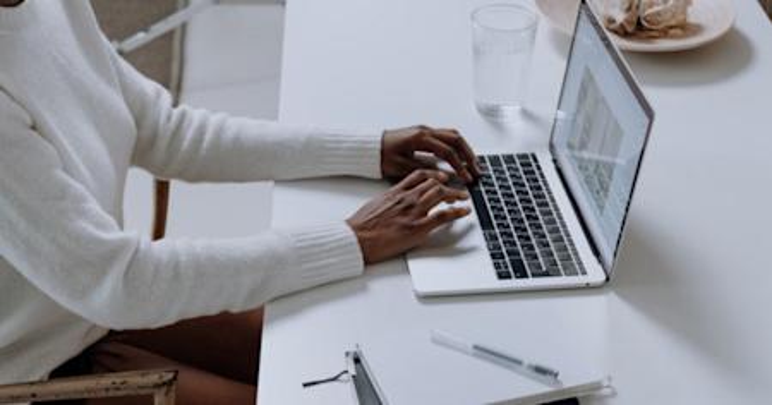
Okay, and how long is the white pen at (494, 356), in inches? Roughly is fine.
Around 5 in long.
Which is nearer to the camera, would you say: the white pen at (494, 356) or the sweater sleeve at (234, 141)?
The white pen is closer.
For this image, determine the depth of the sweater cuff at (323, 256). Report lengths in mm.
That's 1697 mm.
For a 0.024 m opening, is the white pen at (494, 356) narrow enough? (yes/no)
Yes.
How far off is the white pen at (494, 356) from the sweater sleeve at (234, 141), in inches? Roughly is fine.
Around 19 in, point to point.
